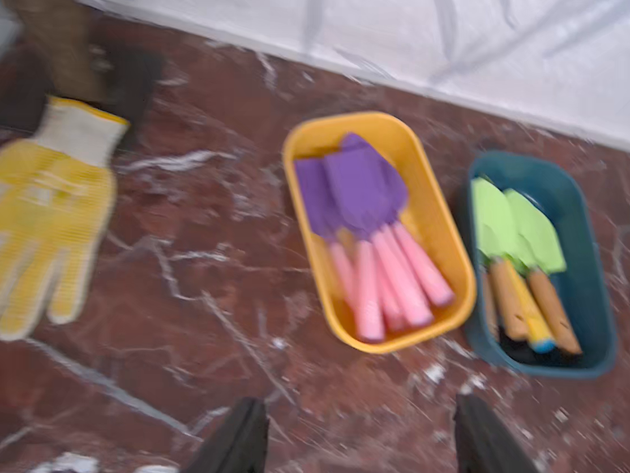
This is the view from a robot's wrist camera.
the yellow glove at (18, 238) left or right of hand: left
